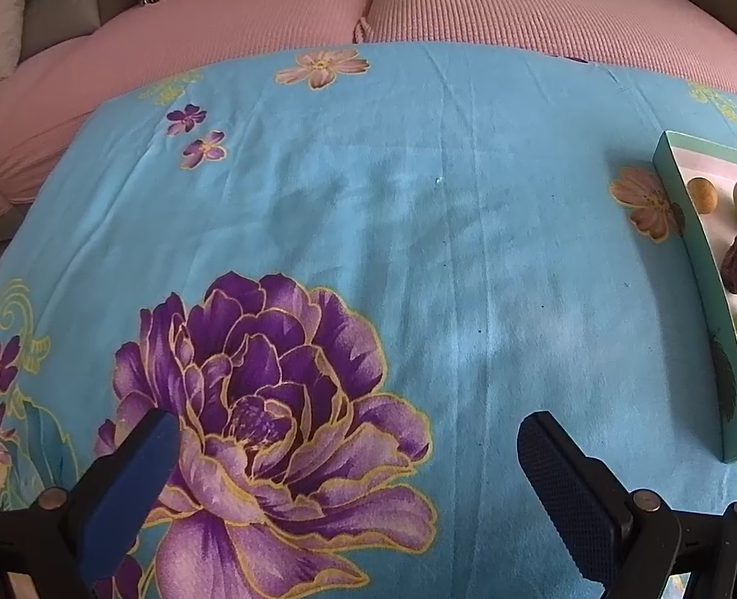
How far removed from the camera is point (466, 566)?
14.4 centimetres

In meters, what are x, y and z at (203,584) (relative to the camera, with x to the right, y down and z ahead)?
(-0.074, 0.132, 0.143)

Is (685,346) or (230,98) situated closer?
(685,346)

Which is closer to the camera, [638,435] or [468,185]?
[638,435]

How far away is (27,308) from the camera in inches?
8.84

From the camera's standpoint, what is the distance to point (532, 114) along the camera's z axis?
0.285 m

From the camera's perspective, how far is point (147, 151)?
30.5cm

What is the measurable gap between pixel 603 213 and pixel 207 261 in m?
0.256

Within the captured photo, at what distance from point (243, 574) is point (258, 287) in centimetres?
15.2

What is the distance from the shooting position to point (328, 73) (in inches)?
13.17

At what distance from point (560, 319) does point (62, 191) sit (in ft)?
1.342

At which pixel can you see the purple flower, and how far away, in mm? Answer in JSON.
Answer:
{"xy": [266, 397], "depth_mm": 192}

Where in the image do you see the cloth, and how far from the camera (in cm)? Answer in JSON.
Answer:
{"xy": [405, 224], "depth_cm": 24.1}

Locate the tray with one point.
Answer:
(728, 357)

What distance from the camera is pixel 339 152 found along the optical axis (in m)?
0.278

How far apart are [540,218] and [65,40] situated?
1314 mm

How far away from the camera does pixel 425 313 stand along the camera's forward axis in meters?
0.208

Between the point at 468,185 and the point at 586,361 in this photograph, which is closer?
the point at 586,361

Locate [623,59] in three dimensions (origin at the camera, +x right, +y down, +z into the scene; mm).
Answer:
(315, -287, 360)

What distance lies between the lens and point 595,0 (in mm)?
410
